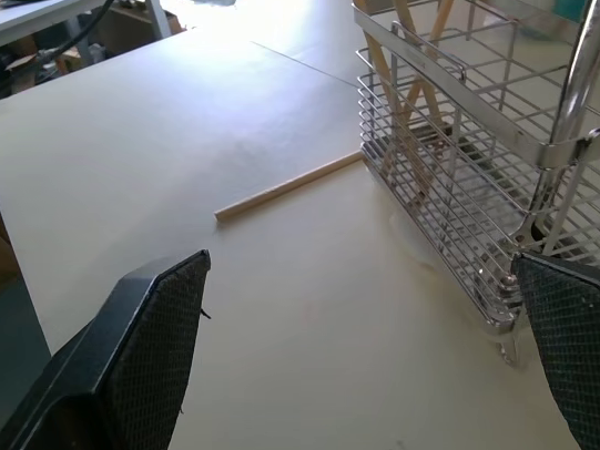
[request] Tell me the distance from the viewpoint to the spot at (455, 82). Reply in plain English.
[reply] The picture puts the spot at (455, 82) at a depth of 19.9 centimetres.
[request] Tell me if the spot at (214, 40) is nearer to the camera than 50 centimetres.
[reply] nope
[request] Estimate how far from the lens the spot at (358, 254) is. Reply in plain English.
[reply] Seen from the camera, the spot at (358, 254) lies at a depth of 32.1 centimetres.
